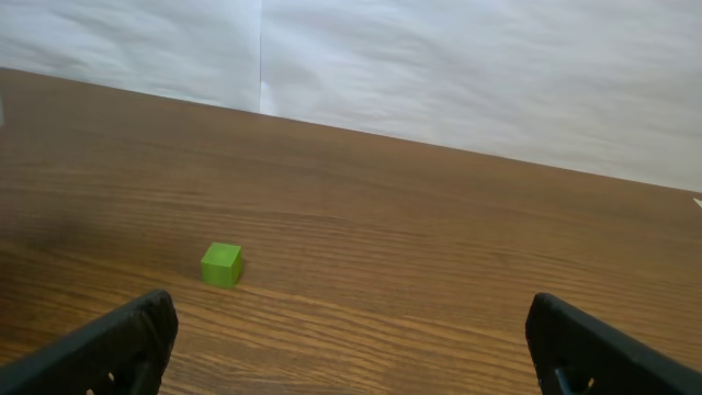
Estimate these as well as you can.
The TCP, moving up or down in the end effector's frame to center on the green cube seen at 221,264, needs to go 5 inches down.
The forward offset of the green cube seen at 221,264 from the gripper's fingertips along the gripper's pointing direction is 7 inches.
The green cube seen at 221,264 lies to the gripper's left.
